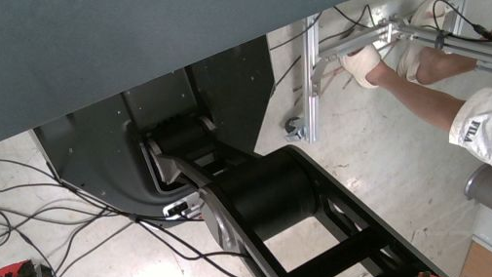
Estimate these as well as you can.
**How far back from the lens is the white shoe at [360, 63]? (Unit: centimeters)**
144.2 cm

